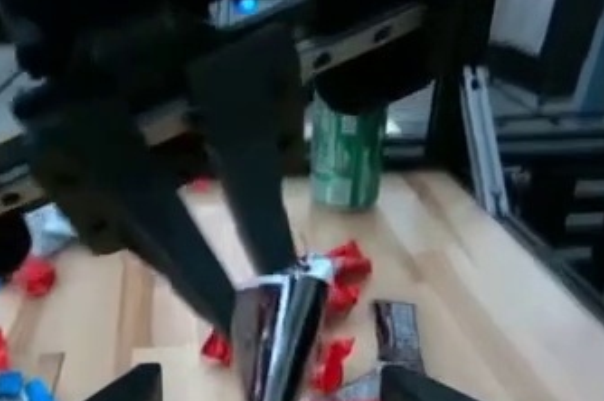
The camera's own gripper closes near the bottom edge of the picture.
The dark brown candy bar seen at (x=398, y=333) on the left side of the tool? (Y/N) N
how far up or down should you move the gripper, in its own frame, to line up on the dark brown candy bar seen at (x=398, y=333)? 103 millimetres down.
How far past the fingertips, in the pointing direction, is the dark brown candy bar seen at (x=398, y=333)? Approx. 252 millimetres.
